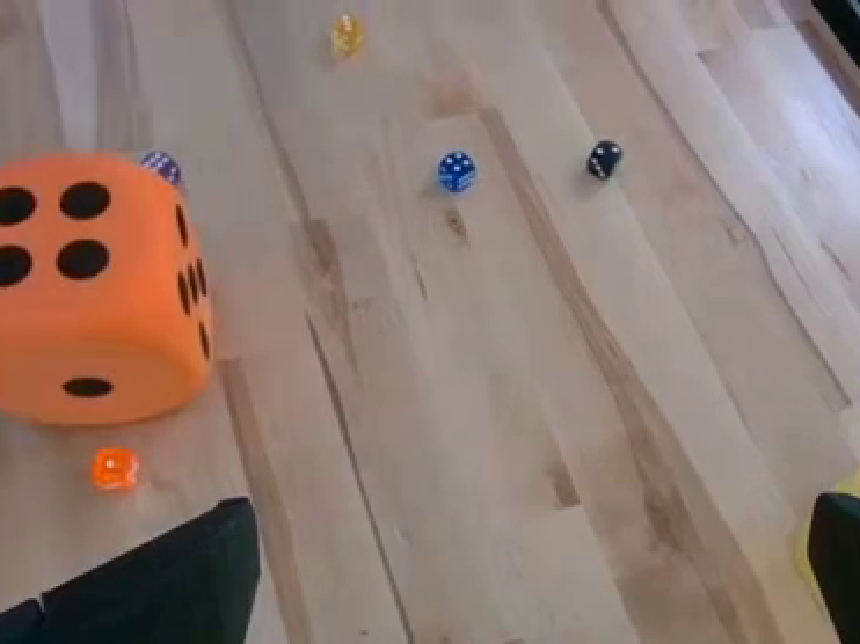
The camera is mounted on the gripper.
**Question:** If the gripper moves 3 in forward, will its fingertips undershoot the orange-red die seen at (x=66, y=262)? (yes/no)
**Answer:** yes

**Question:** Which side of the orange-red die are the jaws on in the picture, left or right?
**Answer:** right

